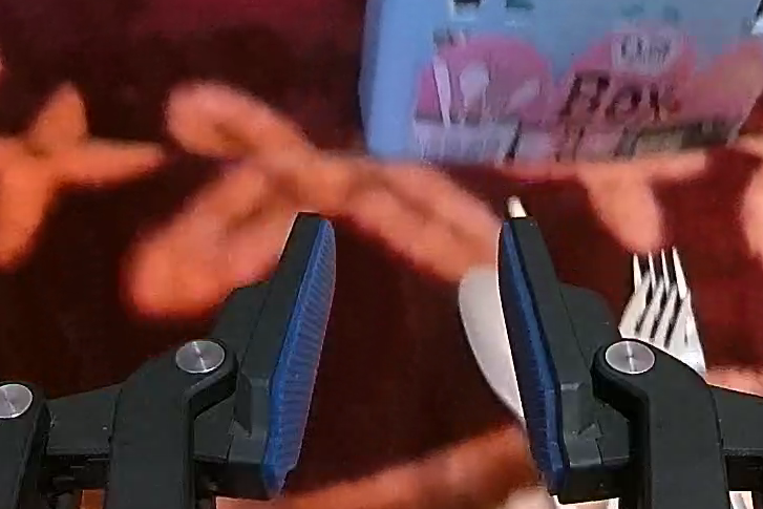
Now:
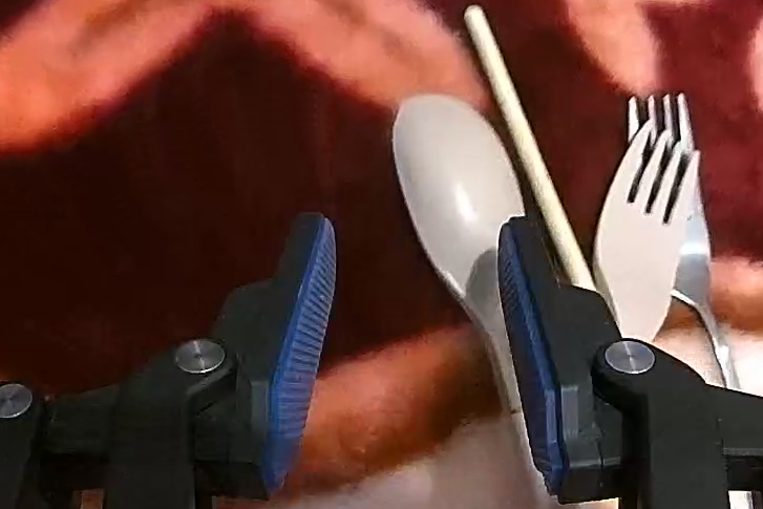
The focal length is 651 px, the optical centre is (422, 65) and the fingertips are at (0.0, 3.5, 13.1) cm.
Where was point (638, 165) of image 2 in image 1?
[642, 307]
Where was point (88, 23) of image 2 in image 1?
[228, 224]
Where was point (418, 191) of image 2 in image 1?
[479, 338]
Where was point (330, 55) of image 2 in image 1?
[410, 243]
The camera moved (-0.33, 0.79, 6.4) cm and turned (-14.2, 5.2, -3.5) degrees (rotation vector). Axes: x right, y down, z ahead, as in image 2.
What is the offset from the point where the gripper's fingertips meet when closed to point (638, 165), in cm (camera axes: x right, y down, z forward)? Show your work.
Match in image 1: (642, 307)
Lens distortion: too large to triangulate
Depth ~ 16.1 cm
Right of the camera ~ 5.6 cm
Down from the camera ~ 2.6 cm
From the fingertips = (right, down, depth) - fingertips = (5.6, 2.6, 16.1) - (0.0, 3.5, 13.1) = (5.6, -0.9, 3.0) cm
Is that point where the fingertips would close? no
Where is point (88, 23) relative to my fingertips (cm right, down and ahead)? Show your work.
Match in image 1: (228, 224)
Lens distortion: too large to triangulate
Depth ~ 15.2 cm
Right of the camera ~ -8.6 cm
Down from the camera ~ -1.1 cm
From the fingertips = (right, down, depth) - fingertips = (-8.6, -1.1, 15.2) - (0.0, 3.5, 13.1) = (-8.6, -4.6, 2.1) cm
Is that point where the fingertips would close? no
